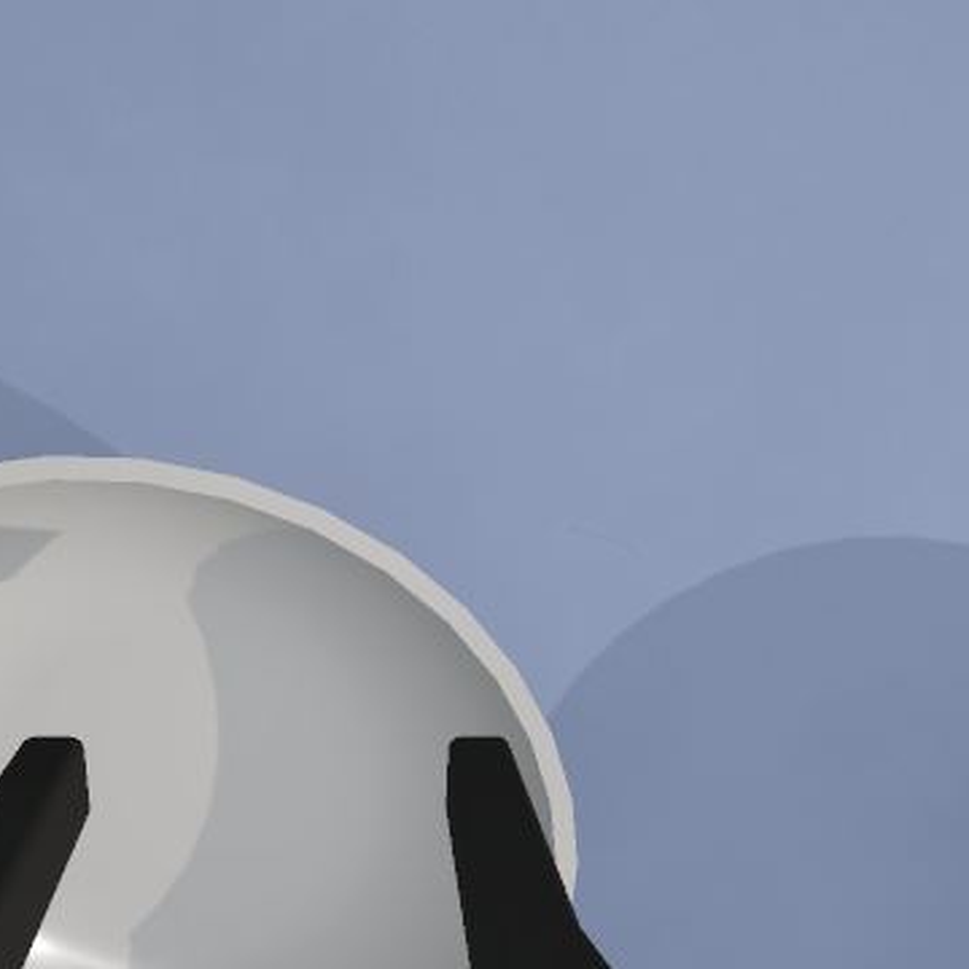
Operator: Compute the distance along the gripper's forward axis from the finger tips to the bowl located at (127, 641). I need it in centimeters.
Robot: Approx. 3.6 centimeters
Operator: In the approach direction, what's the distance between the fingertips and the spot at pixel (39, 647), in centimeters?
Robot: Approx. 3.6 centimeters
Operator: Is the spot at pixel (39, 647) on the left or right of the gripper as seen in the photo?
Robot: Left
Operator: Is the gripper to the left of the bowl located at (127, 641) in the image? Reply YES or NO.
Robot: NO
